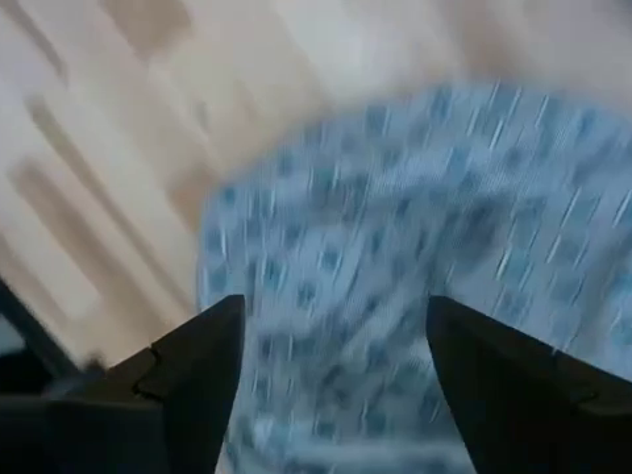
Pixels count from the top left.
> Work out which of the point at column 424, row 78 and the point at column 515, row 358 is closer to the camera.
The point at column 515, row 358
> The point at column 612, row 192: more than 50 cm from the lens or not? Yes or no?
No
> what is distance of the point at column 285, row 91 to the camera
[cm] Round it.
30 cm
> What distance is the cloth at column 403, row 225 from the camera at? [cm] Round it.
27 cm
